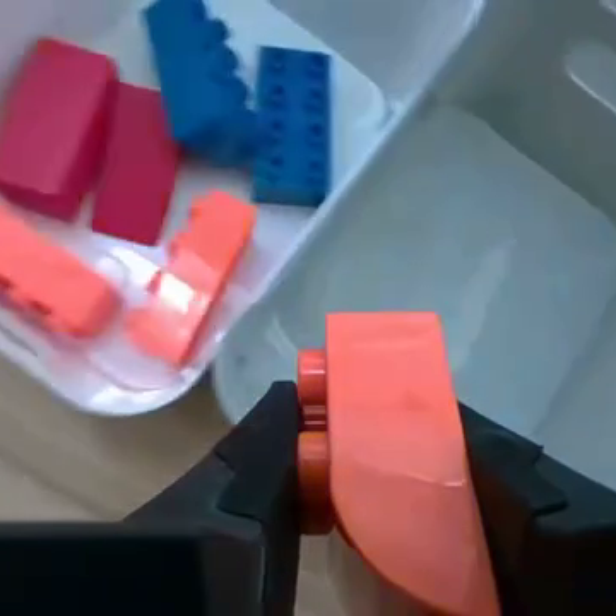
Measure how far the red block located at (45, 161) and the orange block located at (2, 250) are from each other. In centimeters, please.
3.7 cm
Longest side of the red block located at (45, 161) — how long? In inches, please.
2.5 in
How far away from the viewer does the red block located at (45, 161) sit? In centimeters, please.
20.4 cm
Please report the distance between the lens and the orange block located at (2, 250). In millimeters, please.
193 mm
